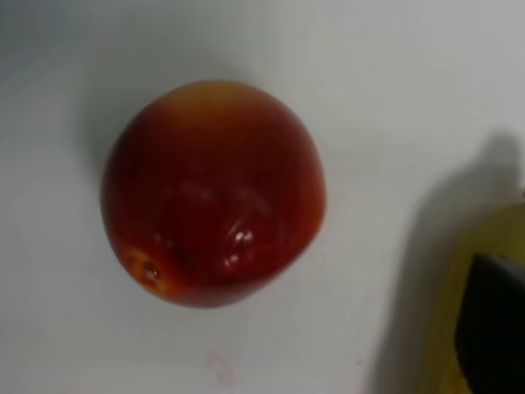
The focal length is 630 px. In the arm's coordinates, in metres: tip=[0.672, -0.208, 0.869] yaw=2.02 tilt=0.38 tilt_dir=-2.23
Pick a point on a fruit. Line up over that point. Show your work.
Fruit: at (213, 194)
Where the gripper would land: (242, 244)
Offset right in the picture ≈ -0.008 m
Offset up in the picture ≈ 0.014 m
Picture right, in the arm's axes = (cos(yaw), sin(yaw)) = (cos(2.02), sin(2.02)) = (-0.434, 0.901)
Picture up, in the arm's axes = (-sin(yaw), cos(yaw)) = (-0.901, -0.434)
Move = offset right × picture right + offset up × picture up = -0.008 × (-0.434, 0.901) + 0.014 × (-0.901, -0.434) = (-0.009, -0.013) m
Target = tip + move = (0.672, -0.208) + (-0.009, -0.013) = (0.663, -0.221) m
Distance to move = √((-0.009)² + (-0.013)²) = 0.016 m
Already lined up (within 0.02 m)? 0.016 < 0.02, so yes
